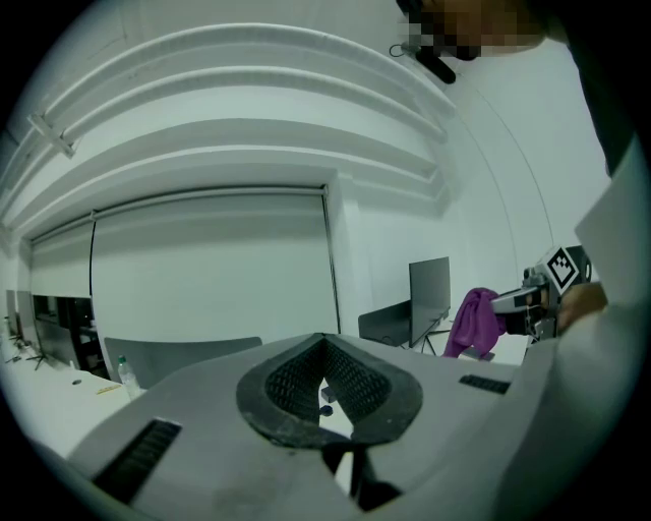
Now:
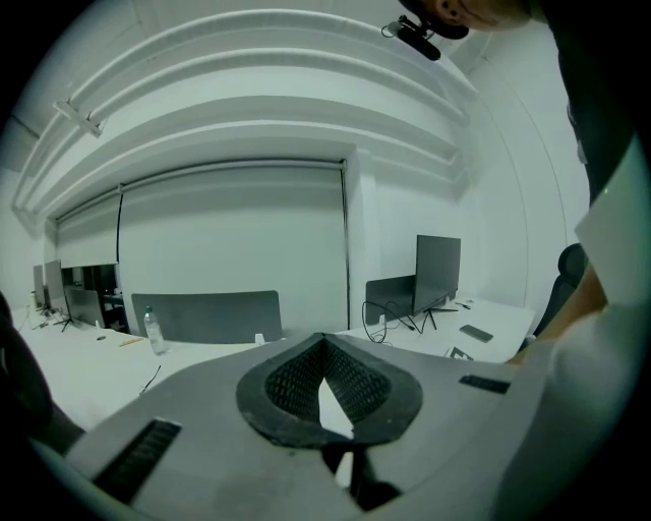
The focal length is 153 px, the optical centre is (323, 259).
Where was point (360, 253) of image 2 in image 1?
[349, 284]
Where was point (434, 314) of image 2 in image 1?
[431, 338]
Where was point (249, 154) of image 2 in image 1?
[225, 181]
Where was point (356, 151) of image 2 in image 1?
[337, 175]
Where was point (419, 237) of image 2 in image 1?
[411, 265]
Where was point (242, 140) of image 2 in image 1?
[217, 168]
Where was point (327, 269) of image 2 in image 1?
[314, 302]
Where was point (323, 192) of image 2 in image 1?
[306, 220]
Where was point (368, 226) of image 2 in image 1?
[355, 255]
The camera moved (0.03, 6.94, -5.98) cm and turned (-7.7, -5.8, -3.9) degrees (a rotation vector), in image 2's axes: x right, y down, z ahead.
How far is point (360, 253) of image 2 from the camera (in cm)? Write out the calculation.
Match in image 1: (349, 284)
Lens distortion: small
Without the rotation = (349, 284) rotated by (7.7, 5.8, 3.9) degrees = (364, 266)
Disparity in y = 266 - 253 = 13 px
Pixels from centre = 266 - 259 = 7 px
Depth = (focal length * move down - pixels from centre * move ahead) / disparity = (153 * 6.94 - 7 * (-5.98)) / 13 = (1061.82 - (-41.86)) / 13 = 1103.68 / 13 = 84.9 cm
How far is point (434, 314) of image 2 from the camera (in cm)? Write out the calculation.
Match in image 1: (431, 338)
Lens distortion: too large to triangulate
Depth by eye ~ 78.5 cm
